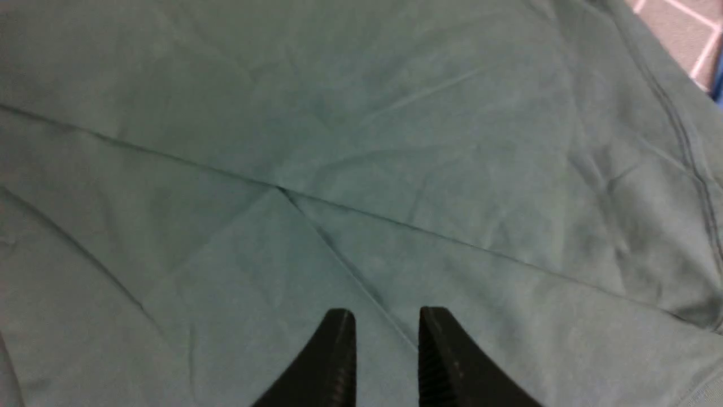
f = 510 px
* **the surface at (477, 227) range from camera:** 30.4cm
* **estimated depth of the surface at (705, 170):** 31.4cm
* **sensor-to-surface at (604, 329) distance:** 29.7cm
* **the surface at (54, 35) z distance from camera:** 31.6cm
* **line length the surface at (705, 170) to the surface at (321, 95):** 23.9cm
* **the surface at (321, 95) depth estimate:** 31.1cm
